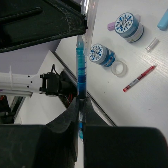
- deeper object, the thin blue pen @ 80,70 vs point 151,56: Point 151,56
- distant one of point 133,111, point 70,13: Point 133,111
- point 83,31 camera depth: 10.4 cm
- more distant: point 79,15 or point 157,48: Point 157,48
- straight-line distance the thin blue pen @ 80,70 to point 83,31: 3.3 cm
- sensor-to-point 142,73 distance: 40.0 cm
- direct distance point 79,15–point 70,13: 0.7 cm
